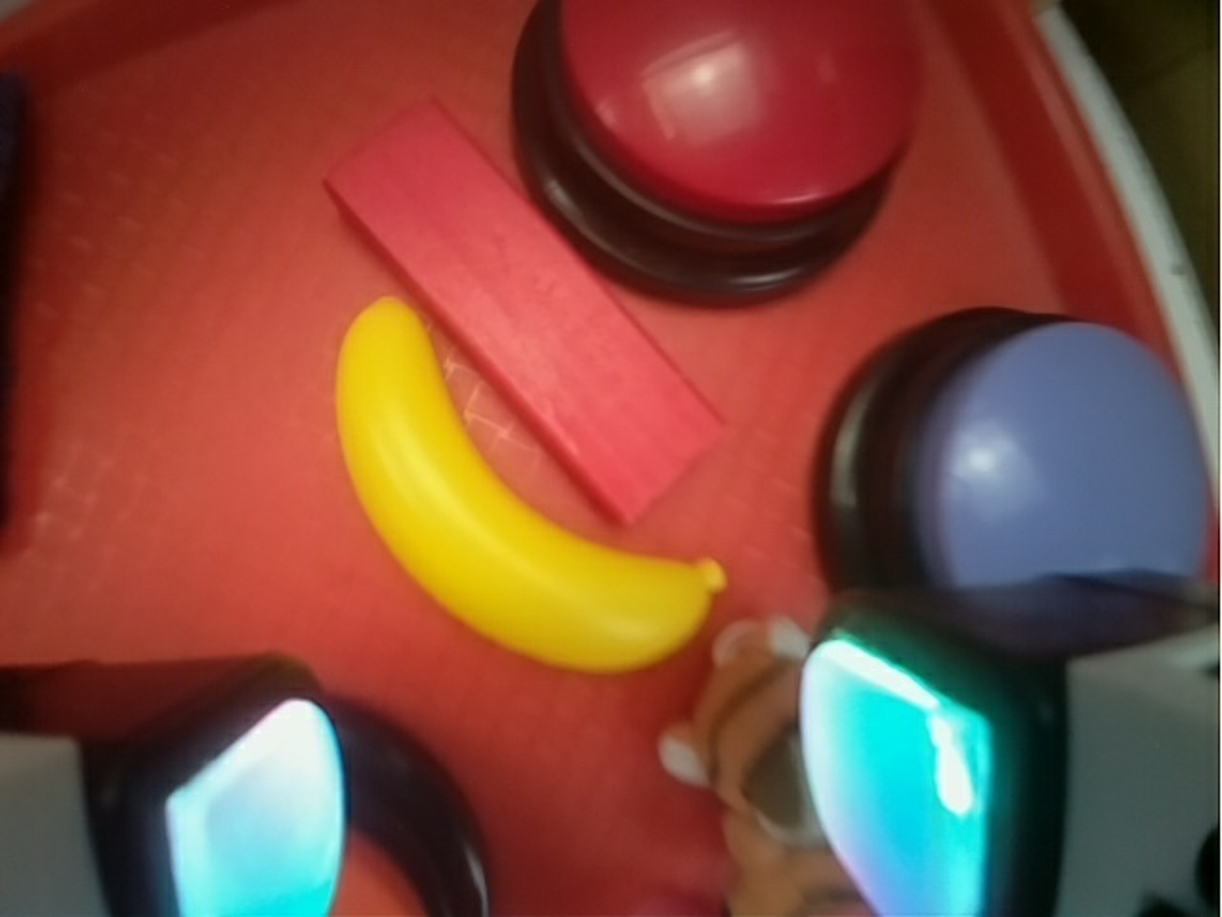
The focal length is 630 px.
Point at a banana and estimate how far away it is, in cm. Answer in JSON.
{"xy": [575, 602], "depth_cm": 11.4}
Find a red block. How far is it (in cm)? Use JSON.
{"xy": [596, 390], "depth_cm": 12.5}
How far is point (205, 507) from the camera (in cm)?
12.9
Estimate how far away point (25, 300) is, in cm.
12.7
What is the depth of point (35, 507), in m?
0.125
